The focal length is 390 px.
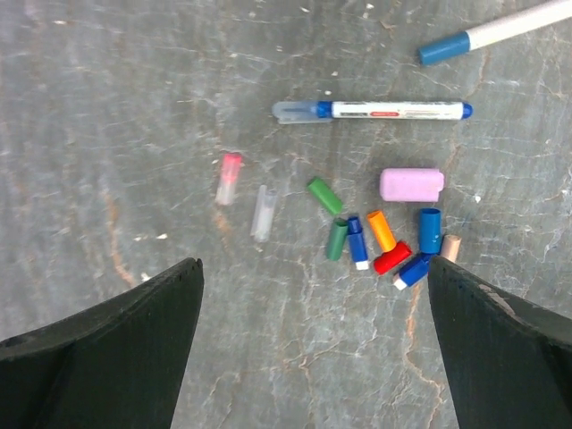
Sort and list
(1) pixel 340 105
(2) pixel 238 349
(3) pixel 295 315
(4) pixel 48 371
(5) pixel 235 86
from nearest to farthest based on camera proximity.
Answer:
(4) pixel 48 371, (1) pixel 340 105, (5) pixel 235 86, (3) pixel 295 315, (2) pixel 238 349

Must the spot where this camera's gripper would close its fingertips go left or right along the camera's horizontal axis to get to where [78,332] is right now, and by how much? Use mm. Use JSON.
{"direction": "left", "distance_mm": 54}

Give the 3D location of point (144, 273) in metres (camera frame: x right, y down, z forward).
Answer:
(-0.127, 0.054, 0.359)

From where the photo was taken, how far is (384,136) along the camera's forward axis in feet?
0.889

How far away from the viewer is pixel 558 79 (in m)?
0.233

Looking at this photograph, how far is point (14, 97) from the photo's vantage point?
33.0 centimetres

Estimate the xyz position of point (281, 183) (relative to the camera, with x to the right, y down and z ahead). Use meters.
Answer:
(-0.002, -0.024, 0.300)

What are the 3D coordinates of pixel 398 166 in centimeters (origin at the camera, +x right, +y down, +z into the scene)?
(8.2, -3.5, 27.5)

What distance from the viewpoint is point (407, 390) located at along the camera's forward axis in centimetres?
33.6

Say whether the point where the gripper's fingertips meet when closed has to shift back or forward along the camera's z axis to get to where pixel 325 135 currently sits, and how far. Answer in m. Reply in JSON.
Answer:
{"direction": "forward", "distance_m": 0.132}

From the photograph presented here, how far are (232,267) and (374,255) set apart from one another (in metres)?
0.120

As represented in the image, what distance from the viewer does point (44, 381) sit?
0.066m

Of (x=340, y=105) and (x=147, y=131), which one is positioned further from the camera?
(x=147, y=131)

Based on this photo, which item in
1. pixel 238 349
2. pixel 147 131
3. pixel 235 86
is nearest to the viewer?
pixel 235 86

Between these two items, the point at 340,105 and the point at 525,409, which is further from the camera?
the point at 340,105

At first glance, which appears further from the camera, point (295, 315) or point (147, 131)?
point (295, 315)

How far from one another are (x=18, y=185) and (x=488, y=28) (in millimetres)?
394

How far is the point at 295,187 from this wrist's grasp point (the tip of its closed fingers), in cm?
15.5

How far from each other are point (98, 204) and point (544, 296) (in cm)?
37.2

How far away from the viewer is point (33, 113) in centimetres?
33.1

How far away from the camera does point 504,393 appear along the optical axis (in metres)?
0.082

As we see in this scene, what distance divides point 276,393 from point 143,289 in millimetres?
303

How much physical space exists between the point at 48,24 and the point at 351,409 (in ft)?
1.335

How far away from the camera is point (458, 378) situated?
11.2 cm

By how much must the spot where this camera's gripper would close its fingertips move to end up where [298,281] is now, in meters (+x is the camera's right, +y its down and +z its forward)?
(0.000, 0.038, 0.176)

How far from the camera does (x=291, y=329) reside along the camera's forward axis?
342 mm

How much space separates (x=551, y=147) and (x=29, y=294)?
1.556 feet
